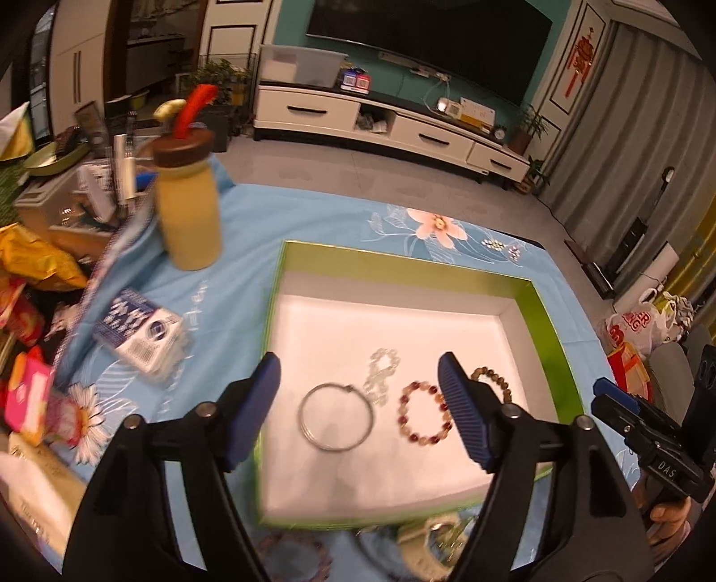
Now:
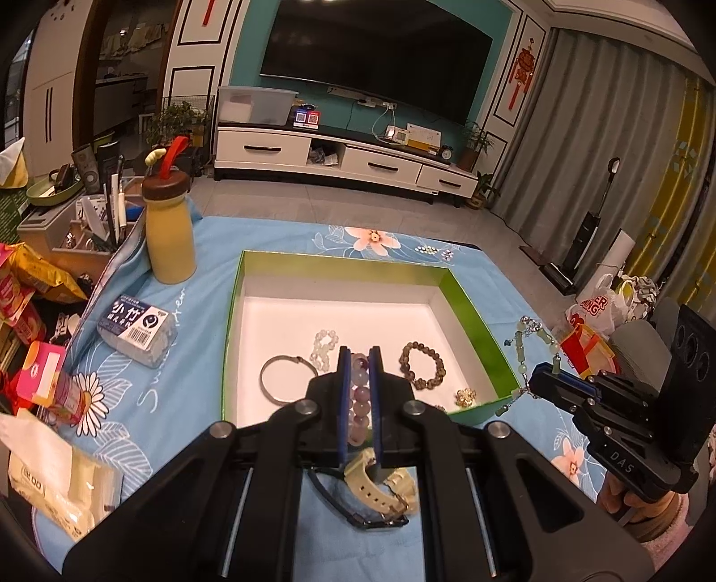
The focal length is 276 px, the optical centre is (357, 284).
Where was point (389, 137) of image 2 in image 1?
[442, 109]
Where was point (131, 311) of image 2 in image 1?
[134, 314]
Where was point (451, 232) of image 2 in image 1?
[497, 215]
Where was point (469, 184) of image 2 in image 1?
[520, 168]
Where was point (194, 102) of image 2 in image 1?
[234, 60]
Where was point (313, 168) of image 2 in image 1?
[360, 134]
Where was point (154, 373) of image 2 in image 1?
[164, 396]
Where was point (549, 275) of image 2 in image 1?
[591, 275]
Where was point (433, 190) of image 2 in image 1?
[484, 169]
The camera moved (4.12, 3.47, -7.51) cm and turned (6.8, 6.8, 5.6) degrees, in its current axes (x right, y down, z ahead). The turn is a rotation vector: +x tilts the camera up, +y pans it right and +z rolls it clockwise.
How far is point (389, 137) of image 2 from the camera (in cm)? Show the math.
In image 1: (442, 109)
Lens distortion: too large to triangulate
Estimated depth ~ 189.6 cm
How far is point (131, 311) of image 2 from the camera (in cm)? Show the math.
In image 1: (134, 314)
Lens distortion: too large to triangulate
Estimated depth ~ 22.3 cm
